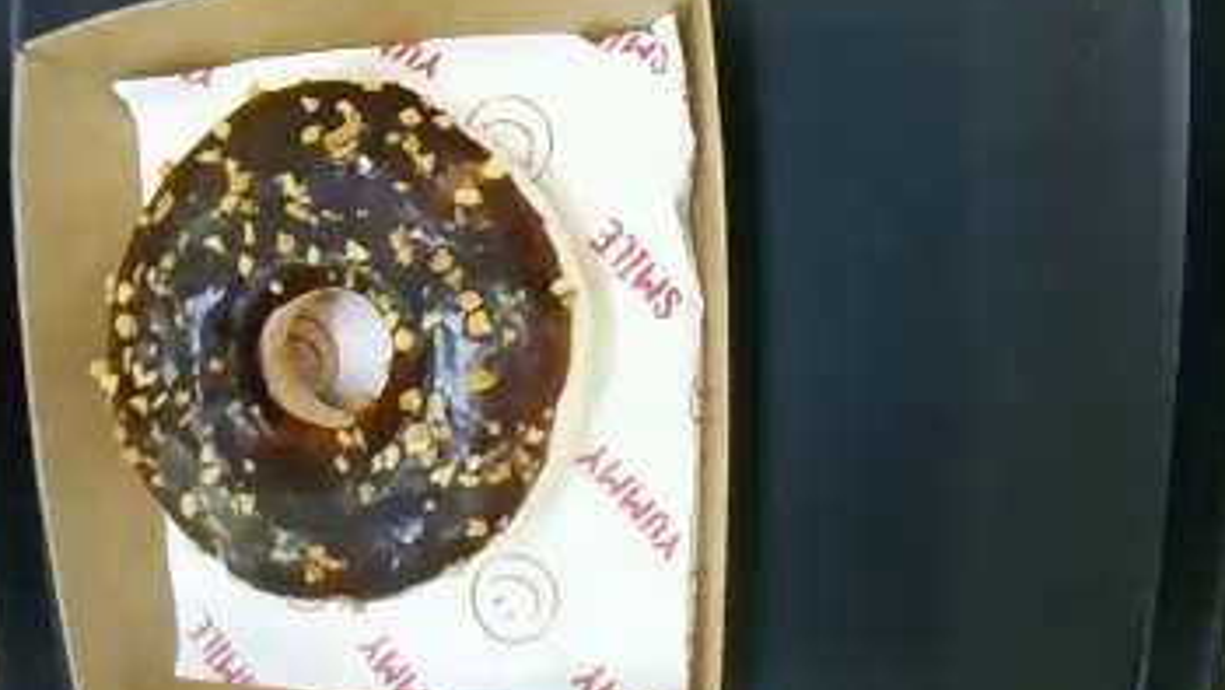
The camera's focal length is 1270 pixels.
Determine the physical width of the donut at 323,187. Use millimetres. My estimate is 92 millimetres.
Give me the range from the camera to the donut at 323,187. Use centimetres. It's 21.8 centimetres away.
